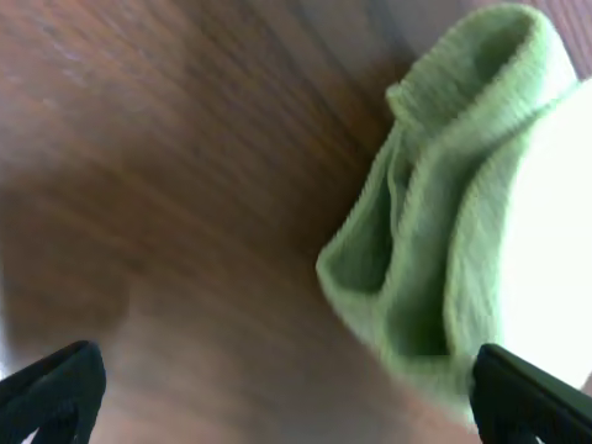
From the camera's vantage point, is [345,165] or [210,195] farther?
[345,165]

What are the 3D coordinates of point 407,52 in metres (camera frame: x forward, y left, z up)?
(0.144, -0.040, 0.060)

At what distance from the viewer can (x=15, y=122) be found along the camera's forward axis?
93mm

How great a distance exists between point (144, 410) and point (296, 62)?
117mm

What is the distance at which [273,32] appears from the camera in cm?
11.9

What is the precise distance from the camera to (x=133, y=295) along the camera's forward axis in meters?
0.113

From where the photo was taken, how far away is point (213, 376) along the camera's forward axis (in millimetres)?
130

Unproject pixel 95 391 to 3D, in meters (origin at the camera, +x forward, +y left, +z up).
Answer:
(0.091, 0.047, -0.040)

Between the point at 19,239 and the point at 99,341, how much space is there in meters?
0.035

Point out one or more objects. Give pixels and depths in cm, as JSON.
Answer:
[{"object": "cloth", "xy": [477, 211], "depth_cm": 10.3}]

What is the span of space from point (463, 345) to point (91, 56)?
0.389ft

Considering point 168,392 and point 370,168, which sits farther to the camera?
point 370,168

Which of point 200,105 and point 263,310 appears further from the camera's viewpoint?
point 263,310

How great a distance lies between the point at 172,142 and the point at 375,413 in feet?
0.444

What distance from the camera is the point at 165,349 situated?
0.120 meters

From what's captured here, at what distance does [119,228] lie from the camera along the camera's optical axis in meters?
0.108

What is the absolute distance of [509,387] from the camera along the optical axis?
0.080 meters

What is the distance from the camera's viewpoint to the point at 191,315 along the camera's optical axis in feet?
0.401
